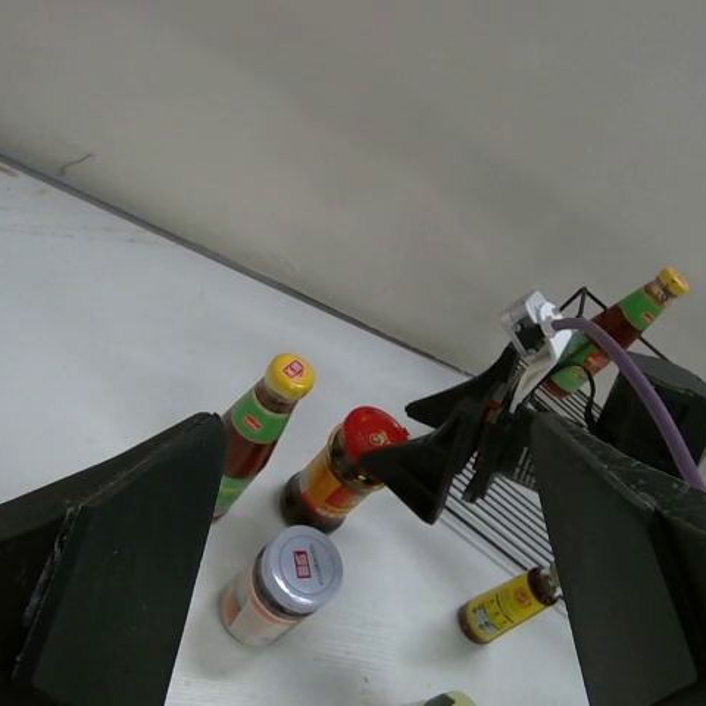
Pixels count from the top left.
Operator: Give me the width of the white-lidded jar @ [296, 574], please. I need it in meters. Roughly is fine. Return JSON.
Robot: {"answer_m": 0.06}
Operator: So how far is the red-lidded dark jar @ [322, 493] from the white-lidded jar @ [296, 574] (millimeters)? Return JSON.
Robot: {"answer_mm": 99}
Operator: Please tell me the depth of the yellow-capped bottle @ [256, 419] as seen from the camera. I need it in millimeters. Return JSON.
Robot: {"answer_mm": 410}
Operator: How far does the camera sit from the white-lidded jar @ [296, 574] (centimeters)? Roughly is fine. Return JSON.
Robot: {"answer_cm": 41}
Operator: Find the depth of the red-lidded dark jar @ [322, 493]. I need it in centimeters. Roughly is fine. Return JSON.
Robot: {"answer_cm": 50}
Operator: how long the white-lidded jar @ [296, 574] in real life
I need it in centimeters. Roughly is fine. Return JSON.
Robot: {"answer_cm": 11}
